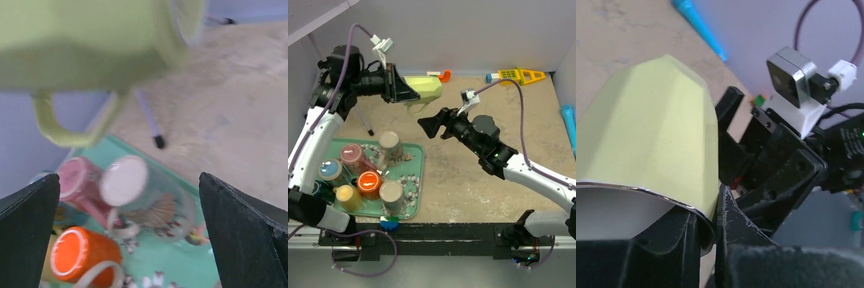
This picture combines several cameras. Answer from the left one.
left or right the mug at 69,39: left
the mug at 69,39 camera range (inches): 3.5
